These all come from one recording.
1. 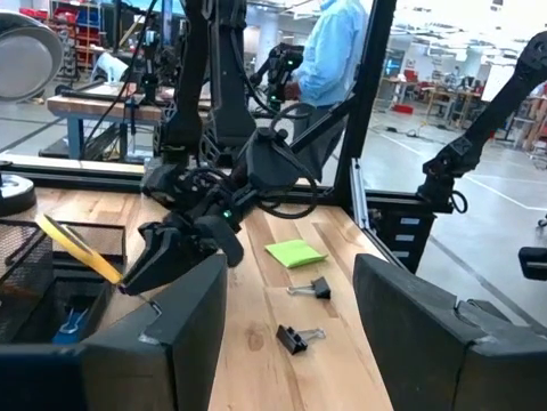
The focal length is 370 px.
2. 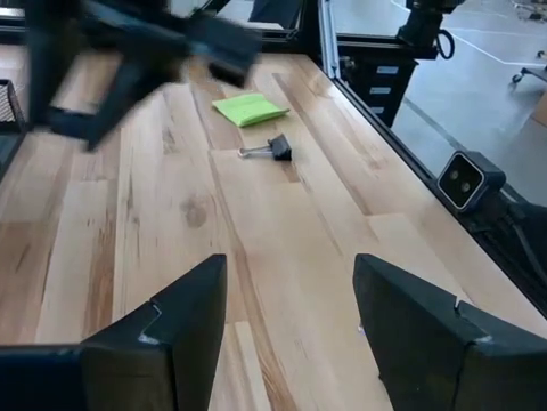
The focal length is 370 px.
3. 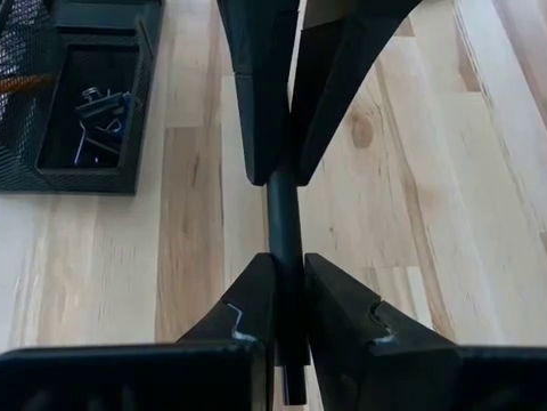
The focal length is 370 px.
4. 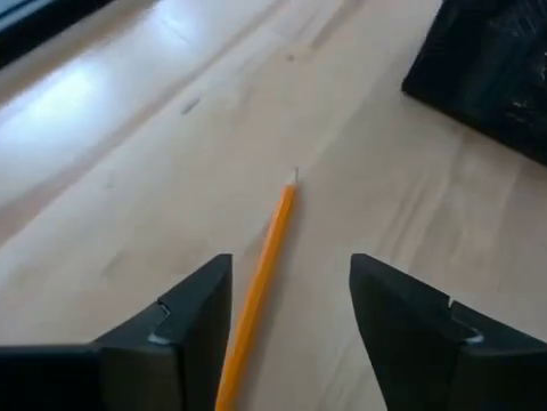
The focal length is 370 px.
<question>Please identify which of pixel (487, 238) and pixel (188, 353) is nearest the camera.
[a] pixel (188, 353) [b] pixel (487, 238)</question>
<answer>a</answer>
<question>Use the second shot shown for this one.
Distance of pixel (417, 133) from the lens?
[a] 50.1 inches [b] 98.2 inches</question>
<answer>b</answer>
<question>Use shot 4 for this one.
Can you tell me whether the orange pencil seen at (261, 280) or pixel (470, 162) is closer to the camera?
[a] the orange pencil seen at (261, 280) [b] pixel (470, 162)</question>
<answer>a</answer>
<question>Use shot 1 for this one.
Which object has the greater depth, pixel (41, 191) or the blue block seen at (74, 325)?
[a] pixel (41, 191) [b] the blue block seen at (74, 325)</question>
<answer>a</answer>
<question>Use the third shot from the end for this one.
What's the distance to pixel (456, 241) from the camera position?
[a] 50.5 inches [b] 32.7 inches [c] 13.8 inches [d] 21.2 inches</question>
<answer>c</answer>
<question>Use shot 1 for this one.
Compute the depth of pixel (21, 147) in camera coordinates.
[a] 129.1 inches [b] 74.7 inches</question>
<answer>a</answer>
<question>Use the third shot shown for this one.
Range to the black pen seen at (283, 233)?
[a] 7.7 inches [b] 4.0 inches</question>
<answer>b</answer>
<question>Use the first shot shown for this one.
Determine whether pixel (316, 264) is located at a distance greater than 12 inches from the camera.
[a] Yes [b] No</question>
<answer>a</answer>
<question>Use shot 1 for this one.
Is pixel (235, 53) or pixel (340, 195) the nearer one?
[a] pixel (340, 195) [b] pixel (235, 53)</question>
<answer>b</answer>
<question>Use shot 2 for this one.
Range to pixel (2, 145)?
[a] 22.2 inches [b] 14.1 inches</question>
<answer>b</answer>
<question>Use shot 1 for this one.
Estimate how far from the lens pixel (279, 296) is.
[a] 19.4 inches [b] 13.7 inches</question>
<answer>a</answer>
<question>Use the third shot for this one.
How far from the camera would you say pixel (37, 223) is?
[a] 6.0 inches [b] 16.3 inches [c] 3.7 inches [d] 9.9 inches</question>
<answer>d</answer>
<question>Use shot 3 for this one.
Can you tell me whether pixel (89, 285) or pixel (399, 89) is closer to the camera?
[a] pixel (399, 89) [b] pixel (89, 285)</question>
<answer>b</answer>
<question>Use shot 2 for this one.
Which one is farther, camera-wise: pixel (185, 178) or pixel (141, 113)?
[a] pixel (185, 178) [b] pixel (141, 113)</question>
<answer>b</answer>
